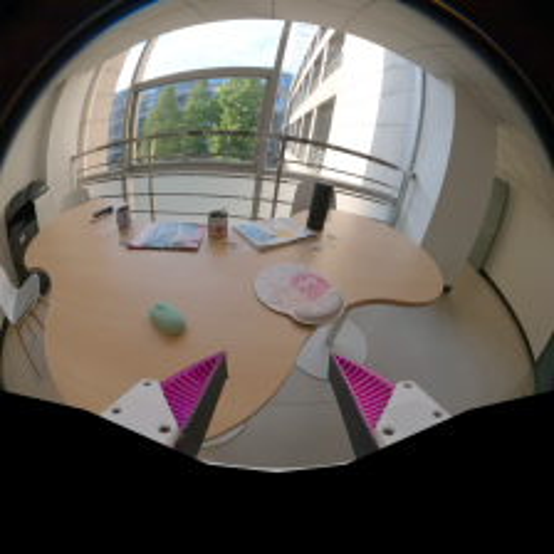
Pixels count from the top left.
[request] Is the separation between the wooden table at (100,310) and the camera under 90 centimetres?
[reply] Yes
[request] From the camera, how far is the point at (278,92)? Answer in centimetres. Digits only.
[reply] 140.6
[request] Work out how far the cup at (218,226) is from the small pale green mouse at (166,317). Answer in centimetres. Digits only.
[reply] 41.0
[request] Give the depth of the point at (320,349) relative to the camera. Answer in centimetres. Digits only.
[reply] 136.1
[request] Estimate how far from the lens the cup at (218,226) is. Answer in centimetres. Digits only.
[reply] 71.5
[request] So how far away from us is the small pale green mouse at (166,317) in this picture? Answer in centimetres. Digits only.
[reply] 39.7
